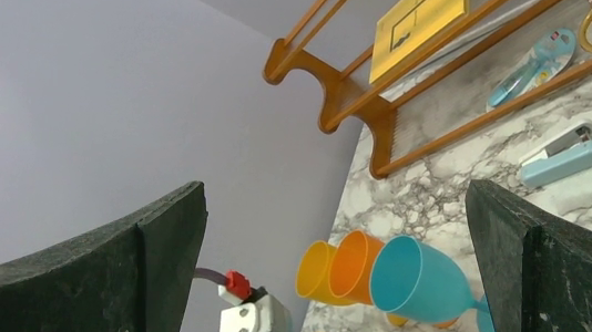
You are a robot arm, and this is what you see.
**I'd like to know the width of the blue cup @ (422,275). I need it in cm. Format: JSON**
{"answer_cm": 7.0}

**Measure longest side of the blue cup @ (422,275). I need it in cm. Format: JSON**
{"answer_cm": 11.0}

